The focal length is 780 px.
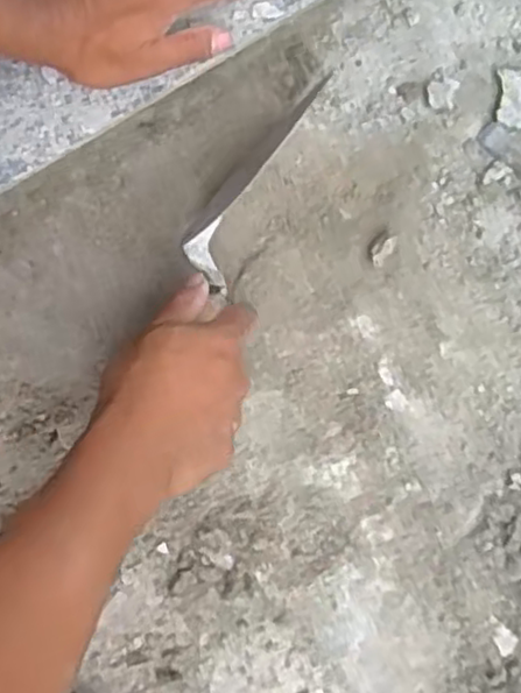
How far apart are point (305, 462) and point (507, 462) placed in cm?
13.7

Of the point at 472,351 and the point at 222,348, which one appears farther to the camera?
the point at 472,351

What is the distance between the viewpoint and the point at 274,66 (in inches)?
22.18

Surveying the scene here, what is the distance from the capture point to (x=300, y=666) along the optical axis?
545 mm

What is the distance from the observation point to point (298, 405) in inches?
21.98

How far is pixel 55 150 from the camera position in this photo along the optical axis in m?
0.461

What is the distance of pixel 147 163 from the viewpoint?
22.05 inches

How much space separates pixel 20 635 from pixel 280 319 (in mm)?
283

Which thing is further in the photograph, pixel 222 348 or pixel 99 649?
pixel 99 649

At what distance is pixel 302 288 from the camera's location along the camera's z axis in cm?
56.2

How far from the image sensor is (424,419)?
1.855ft

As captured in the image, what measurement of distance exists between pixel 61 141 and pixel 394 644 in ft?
1.250

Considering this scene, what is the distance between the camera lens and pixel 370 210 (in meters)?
0.568

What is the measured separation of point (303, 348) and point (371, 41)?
0.797 ft

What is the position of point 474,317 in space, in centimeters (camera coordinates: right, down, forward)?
(14.9, -2.5, 57.2)

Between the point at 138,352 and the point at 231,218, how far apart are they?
157 mm

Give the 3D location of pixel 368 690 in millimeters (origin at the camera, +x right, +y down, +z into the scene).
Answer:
(64, 204, 555)

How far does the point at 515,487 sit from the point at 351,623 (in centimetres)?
14.0

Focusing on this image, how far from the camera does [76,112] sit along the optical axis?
461mm

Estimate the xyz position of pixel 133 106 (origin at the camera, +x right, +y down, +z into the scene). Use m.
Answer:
(-0.079, -0.150, 0.466)
